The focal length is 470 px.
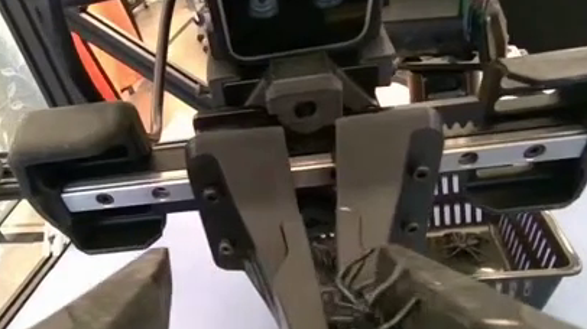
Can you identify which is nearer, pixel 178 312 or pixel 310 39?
pixel 310 39

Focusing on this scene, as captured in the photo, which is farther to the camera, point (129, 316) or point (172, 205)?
point (172, 205)

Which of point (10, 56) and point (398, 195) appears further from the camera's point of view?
point (10, 56)

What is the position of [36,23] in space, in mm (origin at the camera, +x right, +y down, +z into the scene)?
(-241, -133, 420)

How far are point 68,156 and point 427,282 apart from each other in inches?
4.15

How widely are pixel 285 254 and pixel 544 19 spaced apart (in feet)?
7.786

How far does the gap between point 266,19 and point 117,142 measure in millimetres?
59

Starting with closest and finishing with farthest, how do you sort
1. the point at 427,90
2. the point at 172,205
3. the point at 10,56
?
1. the point at 172,205
2. the point at 427,90
3. the point at 10,56

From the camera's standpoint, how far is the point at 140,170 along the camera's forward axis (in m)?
0.150

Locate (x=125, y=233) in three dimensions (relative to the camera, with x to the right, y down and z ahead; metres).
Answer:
(-0.062, 0.025, 0.165)

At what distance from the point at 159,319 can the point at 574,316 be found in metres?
0.270

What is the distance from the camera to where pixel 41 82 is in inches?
17.74

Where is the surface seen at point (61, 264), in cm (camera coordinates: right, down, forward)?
(-22.0, 9.5, 41.4)

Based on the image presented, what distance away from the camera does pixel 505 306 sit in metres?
0.078

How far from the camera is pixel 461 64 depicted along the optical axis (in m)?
0.381

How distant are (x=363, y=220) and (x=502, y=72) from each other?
6.8 cm

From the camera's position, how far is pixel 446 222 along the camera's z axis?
0.352 m

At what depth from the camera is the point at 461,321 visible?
0.077 meters

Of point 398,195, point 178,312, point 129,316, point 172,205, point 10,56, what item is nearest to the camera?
point 129,316

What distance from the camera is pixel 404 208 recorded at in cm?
13.3

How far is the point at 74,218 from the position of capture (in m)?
0.155

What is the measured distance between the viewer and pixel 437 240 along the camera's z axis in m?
0.347

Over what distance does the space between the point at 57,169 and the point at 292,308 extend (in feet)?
0.292
